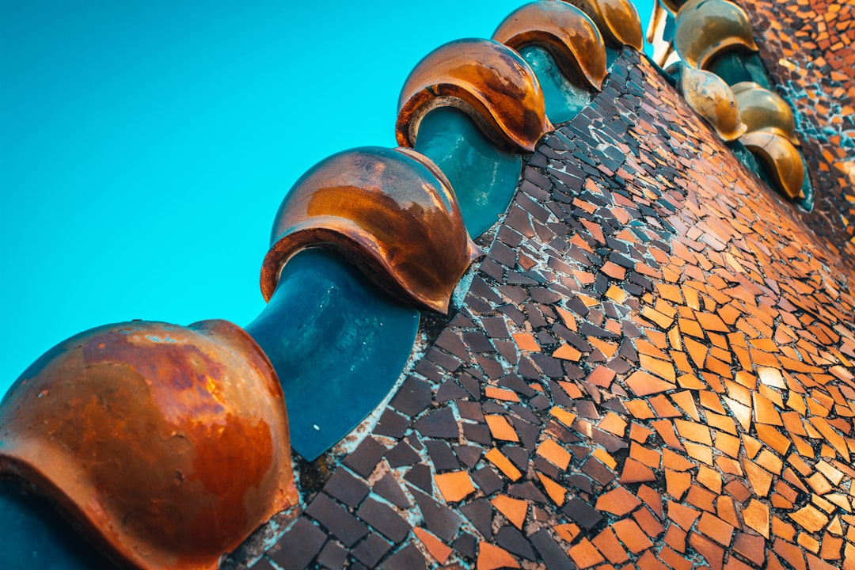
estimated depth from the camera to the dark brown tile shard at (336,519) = 4.8 feet
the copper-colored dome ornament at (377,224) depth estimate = 5.7 feet
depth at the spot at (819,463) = 6.3 feet
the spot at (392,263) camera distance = 5.7 feet
